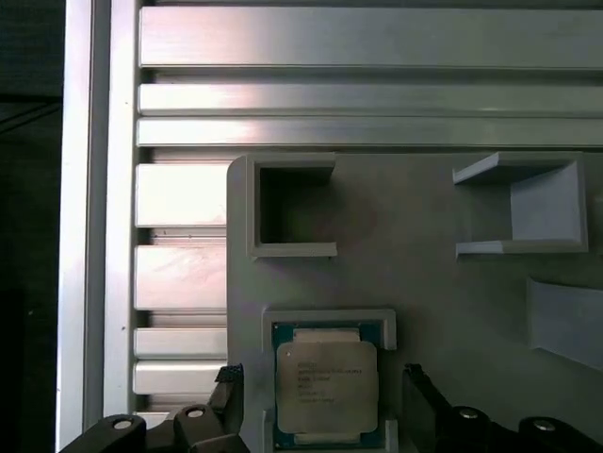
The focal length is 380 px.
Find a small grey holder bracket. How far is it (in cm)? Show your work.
Position in the image: (529, 193)
Edges: (474, 204), (584, 200)
Span in pixels = sqrt((584 - 474)**2 + (204 - 200)**2) = 110 px
True span ~ 4.6 cm
Depth = focal length * true span / span in pixels = 380 * 4.6 / 110 = 15.9 cm
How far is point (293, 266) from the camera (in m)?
0.174
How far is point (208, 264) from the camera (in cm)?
18.1
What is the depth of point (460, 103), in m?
0.187
